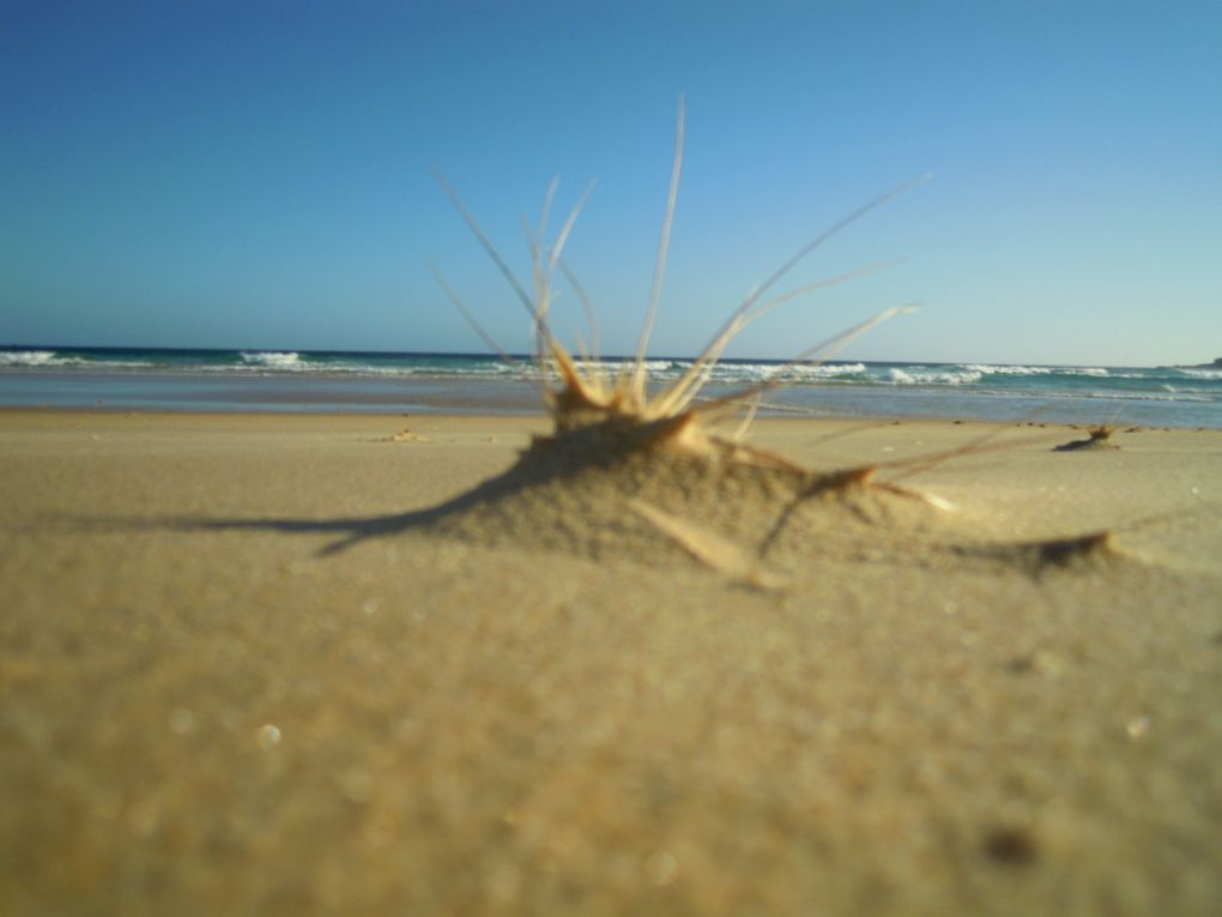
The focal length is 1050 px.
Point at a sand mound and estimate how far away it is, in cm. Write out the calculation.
Location: (720, 511)
Opposite edges: (431, 511), (1106, 546)
Size in pixels = sqrt((1106 - 431)**2 + (546 - 511)**2) = 676 px
Physical size ~ 30.0 cm
Distance = focal length * physical size / size in pixels = 1050 * 30.0 / 676 = 46.6 cm
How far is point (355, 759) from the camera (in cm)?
28.9
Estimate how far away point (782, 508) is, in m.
0.464
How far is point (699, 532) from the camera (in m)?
0.449
